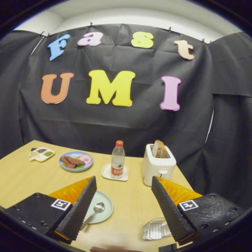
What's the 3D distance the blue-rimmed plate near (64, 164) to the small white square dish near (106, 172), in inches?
The estimated distance from the small white square dish near (106, 172) to the blue-rimmed plate near (64, 164) is 9.5 inches.

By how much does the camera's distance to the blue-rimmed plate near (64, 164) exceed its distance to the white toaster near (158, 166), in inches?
From the viewpoint, the blue-rimmed plate near (64, 164) is farther than the white toaster near (158, 166) by approximately 4.1 inches.

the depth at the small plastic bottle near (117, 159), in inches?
From the lens, the small plastic bottle near (117, 159) is about 18.0 inches away.

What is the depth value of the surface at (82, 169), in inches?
The surface at (82, 169) is at a depth of 19.8 inches.

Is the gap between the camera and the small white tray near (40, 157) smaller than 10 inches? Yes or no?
no

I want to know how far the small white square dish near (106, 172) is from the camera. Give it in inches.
The small white square dish near (106, 172) sits 21.1 inches from the camera.

